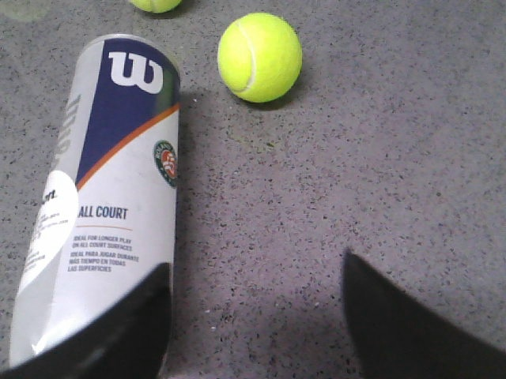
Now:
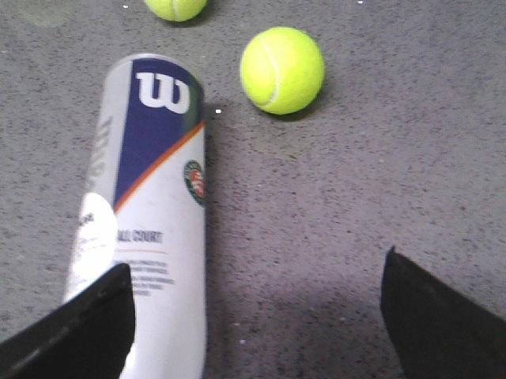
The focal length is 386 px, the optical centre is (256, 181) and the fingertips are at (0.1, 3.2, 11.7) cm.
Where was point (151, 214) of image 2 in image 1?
[116, 190]
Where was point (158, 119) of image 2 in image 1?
[129, 97]
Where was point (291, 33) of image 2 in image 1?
[269, 19]
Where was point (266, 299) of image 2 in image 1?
[239, 285]
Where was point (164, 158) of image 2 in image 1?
[134, 136]
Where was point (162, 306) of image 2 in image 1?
[123, 282]
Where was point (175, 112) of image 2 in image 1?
[147, 92]
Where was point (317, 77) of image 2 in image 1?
[294, 64]
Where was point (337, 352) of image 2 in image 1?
[310, 337]
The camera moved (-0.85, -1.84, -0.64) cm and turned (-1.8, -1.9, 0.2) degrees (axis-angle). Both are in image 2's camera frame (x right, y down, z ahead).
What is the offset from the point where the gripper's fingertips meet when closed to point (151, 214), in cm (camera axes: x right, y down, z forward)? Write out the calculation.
Match in image 1: (116, 190)
Lens distortion: small
Without the rotation = (116, 190) rotated by (1.8, 1.9, -0.2) degrees = (130, 178)
Parallax in y = 178 - 214 = -36 px
Pixels from centre = 178 - 181 = -3 px
Depth = (focal length * move down - pixels from centre * move ahead) / parallax = (386 * (-1.84) - (-3) * (-0.64)) / (-36) = (-710.24 - 1.92) / (-36) = -712.16 / (-36) = 19.8 cm
Right of the camera = (x - centre x) * depth / focal length = (151 - 256) * 19.8 / 386 = -5.4 cm
Down from the camera = (y - centre y) * depth / focal length = (214 - 181) * 19.8 / 386 = 1.7 cm
Offset = (right, down, depth) - fingertips = (-5.4, 1.7, 19.8) - (0.1, 3.2, 11.7) = (-5.5, -1.5, 8.1) cm
Between the fingers? no
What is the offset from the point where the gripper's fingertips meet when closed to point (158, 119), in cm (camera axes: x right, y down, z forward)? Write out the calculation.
Match in image 1: (129, 97)
Lens distortion: small
Without the rotation = (129, 97) rotated by (1.8, 1.9, -0.2) degrees = (142, 86)
Parallax in y = 86 - 119 = -33 px
Pixels from centre = 86 - 181 = -95 px
Depth = (focal length * move down - pixels from centre * move ahead) / parallax = (386 * (-1.84) - (-95) * (-0.64)) / (-33) = (-710.24 - 60.8) / (-33) = -771.04 / (-33) = 23.4 cm
Right of the camera = (x - centre x) * depth / focal length = (158 - 256) * 23.4 / 386 = -5.9 cm
Down from the camera = (y - centre y) * depth / focal length = (119 - 181) * 23.4 / 386 = -3.8 cm
Offset = (right, down, depth) - fingertips = (-5.9, -3.8, 23.4) - (0.1, 3.2, 11.7) = (-6.0, -7.0, 11.7) cm
Between the fingers? no
